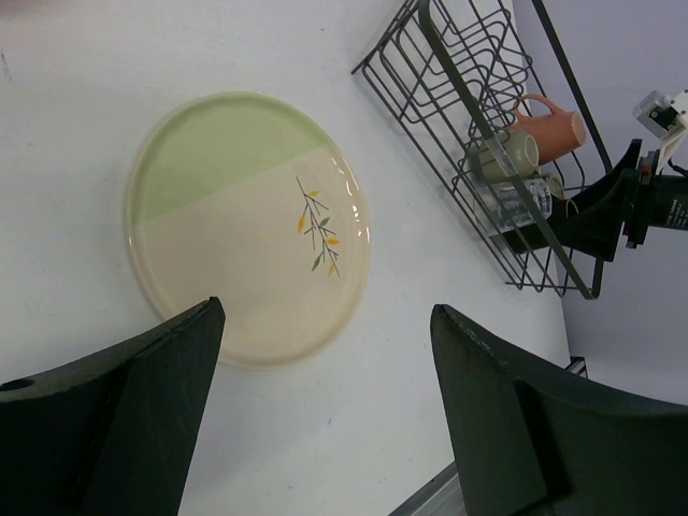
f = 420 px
> Along the direction of approach, how far does the dish rack near (469, 99) lie ahead of the tips? Answer in centimetres. Reply in plain English.
Along the tool axis, the dish rack near (469, 99) sits beyond the tool tip by 24.9 centimetres.
> Work out how far left or right the dish rack near (469, 99) is from the claw. Answer in centimetres. Reply in plain English.
I need to move sideways to line up with the dish rack near (469, 99), and the move is 10.9 centimetres to the right.
